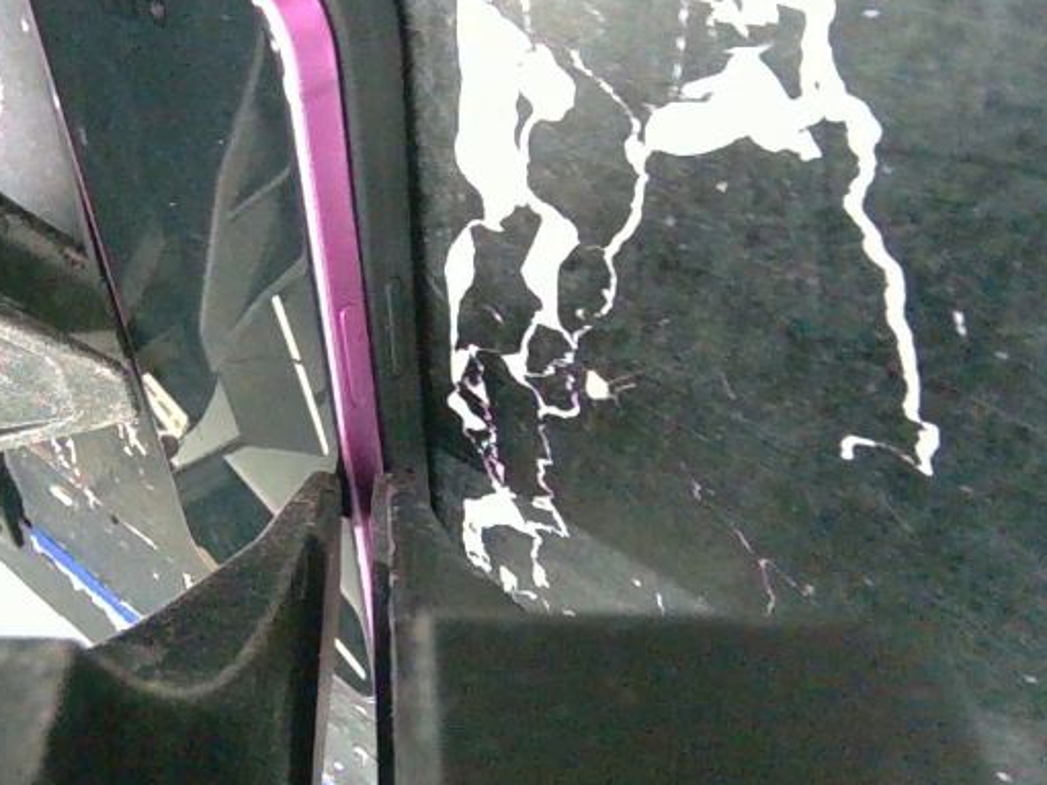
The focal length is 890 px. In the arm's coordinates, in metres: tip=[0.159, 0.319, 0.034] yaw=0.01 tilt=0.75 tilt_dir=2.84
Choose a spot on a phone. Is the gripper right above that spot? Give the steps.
Phone: at (216, 17)
Going straight down, the gripper lands at: (426, 431)
Error right in the picture ≈ -0.020 m
Error up in the picture ≈ 0.072 m
Picture right, in the arm's axes = (cos(yaw), sin(yaw)) = (cos(0.01), sin(0.01)) = (1.000, 0.010)
Picture up, in the arm's axes = (-sin(yaw), cos(yaw)) = (-0.010, 1.000)
Move = error right · picture right + error up · picture up = -0.020 · (1.000, 0.010) + 0.072 · (-0.010, 1.000) = (-0.021, 0.072) m
New position = tip + move = (0.159, 0.319) + (-0.021, 0.072) = (0.138, 0.391) m
Length of the move = √((-0.021)² + 0.072²) = 0.075 m
Lined up (within 0.02 m)? 0.075 ≥ 0.02, so no
